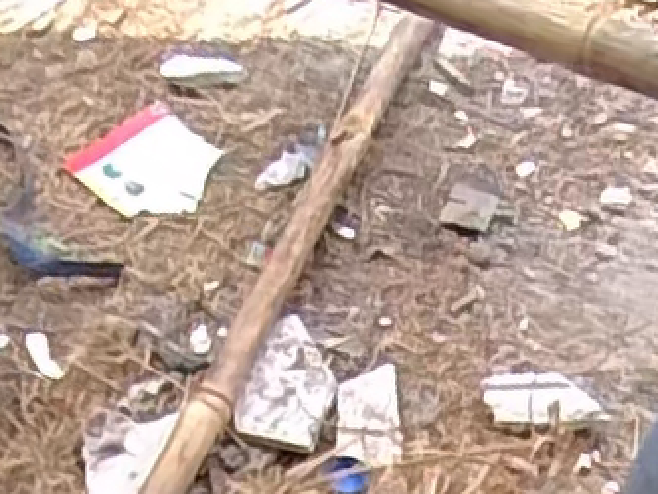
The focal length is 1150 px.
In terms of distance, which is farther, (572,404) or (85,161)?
(85,161)

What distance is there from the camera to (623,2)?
1.10 m

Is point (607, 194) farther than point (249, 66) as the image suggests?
No

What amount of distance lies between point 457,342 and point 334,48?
0.38 meters

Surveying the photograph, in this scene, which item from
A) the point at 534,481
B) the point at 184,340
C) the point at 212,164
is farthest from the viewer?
the point at 212,164

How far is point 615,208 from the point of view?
3.056ft

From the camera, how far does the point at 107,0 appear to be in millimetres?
1229

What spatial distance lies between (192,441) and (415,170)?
12.92 inches

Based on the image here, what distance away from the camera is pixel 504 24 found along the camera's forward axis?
0.79m

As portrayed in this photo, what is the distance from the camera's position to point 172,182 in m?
1.03

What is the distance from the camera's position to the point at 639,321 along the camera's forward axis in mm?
840

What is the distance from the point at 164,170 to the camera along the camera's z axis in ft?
3.41

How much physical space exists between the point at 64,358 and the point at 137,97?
0.998ft

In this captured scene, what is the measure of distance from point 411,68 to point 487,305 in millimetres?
296

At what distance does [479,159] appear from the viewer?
99.8cm

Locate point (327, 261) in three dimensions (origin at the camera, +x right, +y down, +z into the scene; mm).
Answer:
(-1, 12, 955)

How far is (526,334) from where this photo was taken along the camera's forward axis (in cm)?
85.8

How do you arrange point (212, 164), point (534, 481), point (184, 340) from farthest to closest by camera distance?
point (212, 164), point (184, 340), point (534, 481)

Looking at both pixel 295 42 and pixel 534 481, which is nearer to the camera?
pixel 534 481

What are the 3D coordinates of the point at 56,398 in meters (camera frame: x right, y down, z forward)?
(-0.208, 0.116, 0.893)

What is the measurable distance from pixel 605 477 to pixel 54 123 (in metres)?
0.62

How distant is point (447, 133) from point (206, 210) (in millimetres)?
223

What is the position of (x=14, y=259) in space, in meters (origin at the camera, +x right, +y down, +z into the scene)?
(-0.261, 0.011, 0.982)
